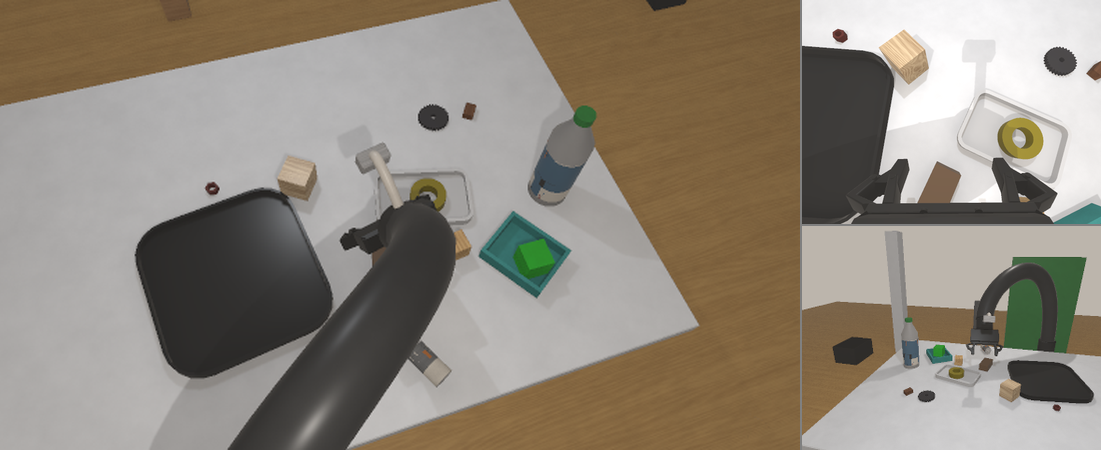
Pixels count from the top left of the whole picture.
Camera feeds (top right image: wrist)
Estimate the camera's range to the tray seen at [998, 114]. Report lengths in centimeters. About 22 centimeters
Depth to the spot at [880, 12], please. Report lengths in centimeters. About 27 centimeters
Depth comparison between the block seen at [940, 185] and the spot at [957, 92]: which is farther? The spot at [957, 92]
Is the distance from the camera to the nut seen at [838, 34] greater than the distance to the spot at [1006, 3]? No
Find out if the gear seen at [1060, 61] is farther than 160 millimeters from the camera Yes
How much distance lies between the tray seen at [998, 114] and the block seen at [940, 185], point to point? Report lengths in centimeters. About 14 centimeters
